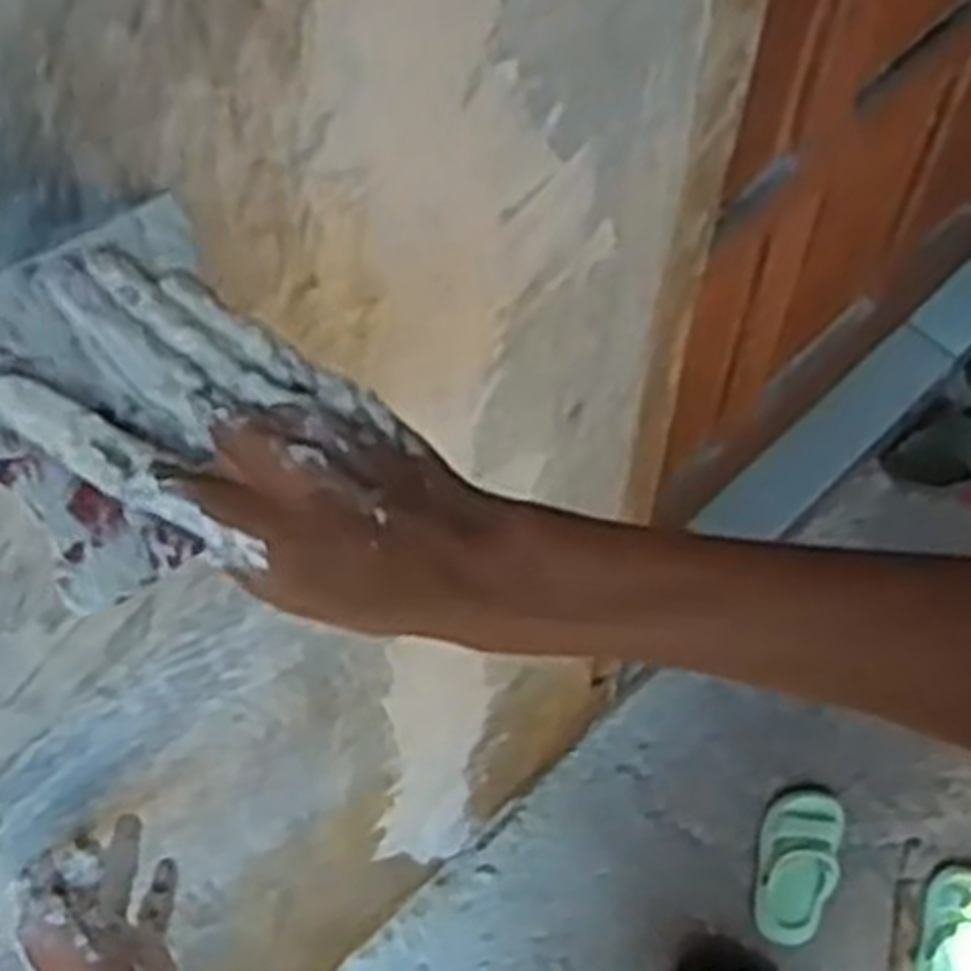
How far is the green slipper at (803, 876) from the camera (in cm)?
160.6
